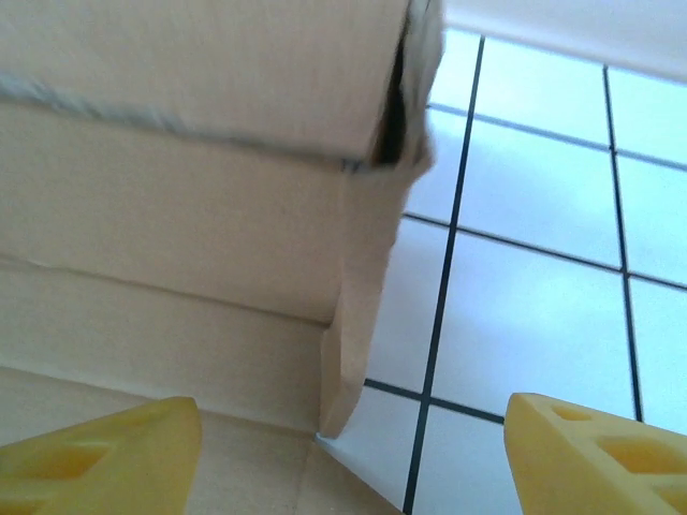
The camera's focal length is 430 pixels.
The z-distance from the camera to pixel (405, 361) is 20 centimeters.
From the look of it, pixel (520, 75) is 32 centimeters from the camera.
Straight-line distance, pixel (405, 361) to pixel (520, 75): 25 centimeters.
From the lens, pixel (521, 201) is about 26 centimeters away.
